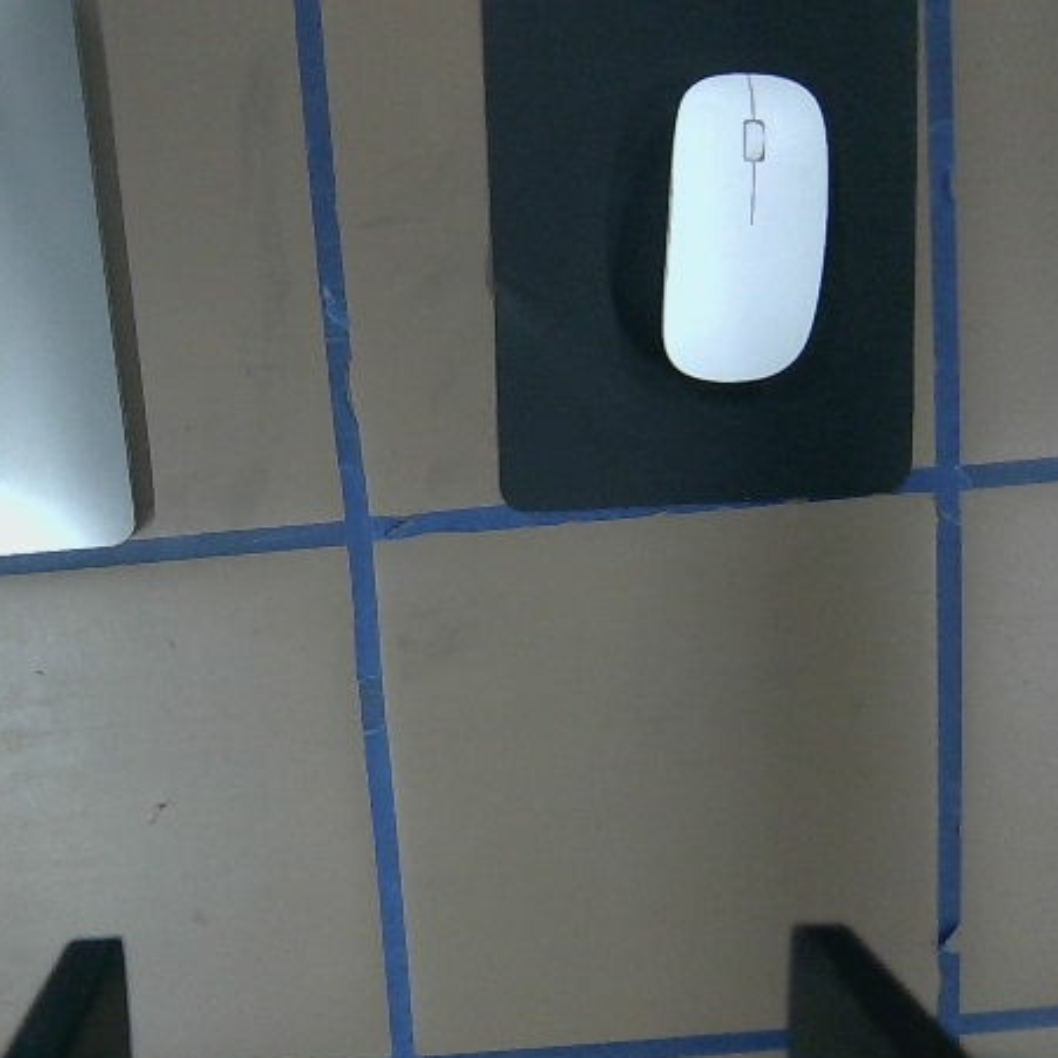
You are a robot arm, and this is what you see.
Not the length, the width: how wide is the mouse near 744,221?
6.0cm
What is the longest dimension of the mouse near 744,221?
11.3cm
